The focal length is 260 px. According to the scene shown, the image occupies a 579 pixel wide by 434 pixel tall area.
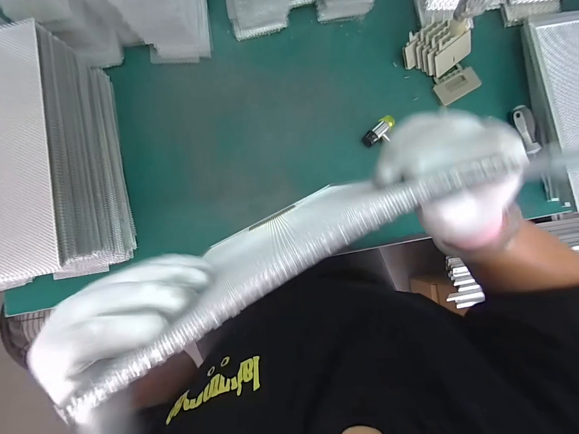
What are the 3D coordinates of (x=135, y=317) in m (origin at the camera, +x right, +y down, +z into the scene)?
(-0.081, 0.053, 0.136)

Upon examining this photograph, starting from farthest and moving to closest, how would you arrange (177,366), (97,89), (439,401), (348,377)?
(97,89) → (177,366) → (348,377) → (439,401)

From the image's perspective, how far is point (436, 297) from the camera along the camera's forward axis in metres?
0.980

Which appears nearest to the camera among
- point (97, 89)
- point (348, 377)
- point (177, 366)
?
point (348, 377)

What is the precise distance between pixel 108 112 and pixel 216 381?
484 mm

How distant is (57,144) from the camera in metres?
0.351

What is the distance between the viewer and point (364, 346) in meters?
0.248

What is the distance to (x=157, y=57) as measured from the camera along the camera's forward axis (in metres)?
0.478

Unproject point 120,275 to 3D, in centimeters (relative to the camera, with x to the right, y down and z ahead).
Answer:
(-11.7, 4.1, 17.8)

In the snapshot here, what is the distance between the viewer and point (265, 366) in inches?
9.80

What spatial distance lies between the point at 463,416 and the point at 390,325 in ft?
0.281

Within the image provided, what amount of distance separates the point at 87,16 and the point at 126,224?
342 mm

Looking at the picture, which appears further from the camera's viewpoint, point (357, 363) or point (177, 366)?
point (177, 366)

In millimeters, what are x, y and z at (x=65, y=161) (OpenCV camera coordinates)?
(-311, -77, 358)

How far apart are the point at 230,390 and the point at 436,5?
25.69 inches

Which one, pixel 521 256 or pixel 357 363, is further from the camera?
pixel 521 256

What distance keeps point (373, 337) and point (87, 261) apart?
1.270ft

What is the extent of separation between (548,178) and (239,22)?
24.39 inches

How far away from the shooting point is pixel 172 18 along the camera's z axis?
40.4cm

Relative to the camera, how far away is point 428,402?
0.200 metres

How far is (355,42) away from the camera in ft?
1.622

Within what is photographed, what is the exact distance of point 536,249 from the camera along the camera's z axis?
26.2 cm
